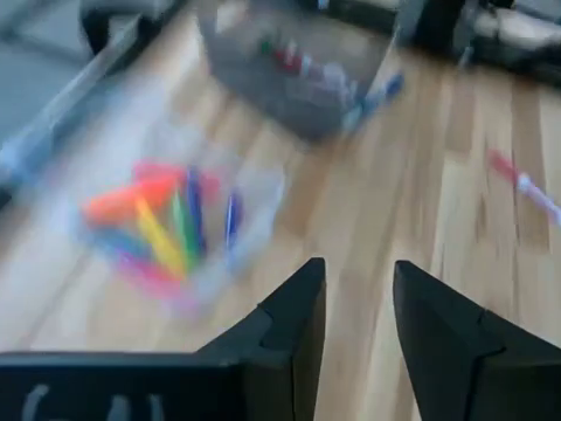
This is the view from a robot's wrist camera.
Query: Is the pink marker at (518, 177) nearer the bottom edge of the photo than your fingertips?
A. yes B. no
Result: B.
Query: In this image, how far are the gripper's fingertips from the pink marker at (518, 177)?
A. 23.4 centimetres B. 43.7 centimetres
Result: B.
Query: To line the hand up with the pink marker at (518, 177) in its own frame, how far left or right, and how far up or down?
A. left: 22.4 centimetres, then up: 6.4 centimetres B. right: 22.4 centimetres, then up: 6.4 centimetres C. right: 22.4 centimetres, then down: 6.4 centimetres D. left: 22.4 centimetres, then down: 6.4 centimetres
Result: C.
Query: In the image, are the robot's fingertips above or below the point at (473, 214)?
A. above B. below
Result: B.
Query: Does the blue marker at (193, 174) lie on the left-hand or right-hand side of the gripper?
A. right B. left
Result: B.
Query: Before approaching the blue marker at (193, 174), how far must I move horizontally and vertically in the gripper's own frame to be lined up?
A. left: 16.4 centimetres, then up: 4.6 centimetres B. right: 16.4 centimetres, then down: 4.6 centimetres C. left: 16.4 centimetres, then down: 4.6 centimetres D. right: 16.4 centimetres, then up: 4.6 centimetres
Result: C.
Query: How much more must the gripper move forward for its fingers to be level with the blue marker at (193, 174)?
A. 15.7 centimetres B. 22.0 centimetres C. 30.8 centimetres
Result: C.
